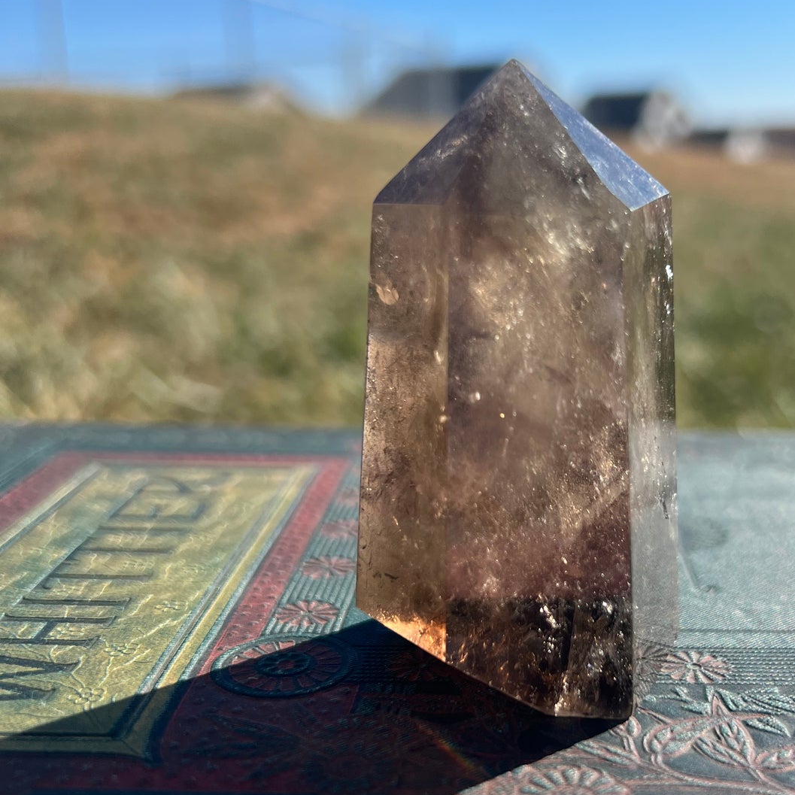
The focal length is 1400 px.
Please check if the smoky quartz tower's width goes beyond 20 millimetres.
yes
What is the real-world size of the smoky quartz tower at its longest? No need to be exact. Write numbers in words.
sixty-eight millimetres
How far from the camera would you say the smoky quartz tower is? No need to be exact. Write numbers in words.
one hundred forty-six millimetres
